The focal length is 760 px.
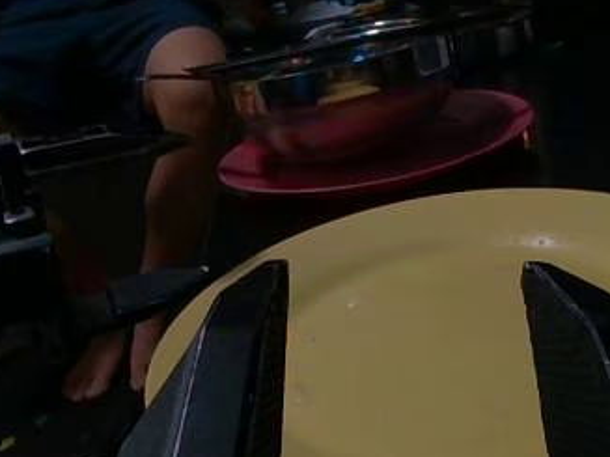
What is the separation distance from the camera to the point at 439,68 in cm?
46.7

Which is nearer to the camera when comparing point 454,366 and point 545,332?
point 545,332

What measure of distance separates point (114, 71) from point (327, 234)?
0.86m

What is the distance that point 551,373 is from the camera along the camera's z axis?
0.10 metres

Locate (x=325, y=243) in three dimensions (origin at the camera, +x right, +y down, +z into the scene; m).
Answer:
(0.010, 0.006, 0.353)

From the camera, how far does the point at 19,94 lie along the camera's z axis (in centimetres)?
108.0

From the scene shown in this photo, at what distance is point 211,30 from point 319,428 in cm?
94.0

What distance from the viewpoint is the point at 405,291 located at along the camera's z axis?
31.8 centimetres

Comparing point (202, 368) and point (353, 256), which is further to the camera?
point (353, 256)

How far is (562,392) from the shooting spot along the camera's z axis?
0.311ft

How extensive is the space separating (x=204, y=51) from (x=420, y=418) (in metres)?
0.90

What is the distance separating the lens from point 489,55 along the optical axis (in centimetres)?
73.9

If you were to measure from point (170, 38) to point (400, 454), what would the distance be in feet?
3.07

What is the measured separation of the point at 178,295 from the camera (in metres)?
0.36

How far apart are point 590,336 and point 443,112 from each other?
0.46 meters

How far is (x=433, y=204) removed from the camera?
365 millimetres

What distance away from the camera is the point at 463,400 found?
23.9cm

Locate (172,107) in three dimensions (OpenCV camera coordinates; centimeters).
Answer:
(-18.0, -17.0, 104.2)

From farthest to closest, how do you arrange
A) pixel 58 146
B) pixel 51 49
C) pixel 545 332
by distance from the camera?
pixel 51 49 → pixel 58 146 → pixel 545 332

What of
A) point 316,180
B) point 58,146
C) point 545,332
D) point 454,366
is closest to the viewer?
point 545,332

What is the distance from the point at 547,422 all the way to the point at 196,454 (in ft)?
0.17

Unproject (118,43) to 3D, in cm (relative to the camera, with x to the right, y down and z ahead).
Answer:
(-27.5, -27.7, 112.1)

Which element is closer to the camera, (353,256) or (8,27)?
(353,256)
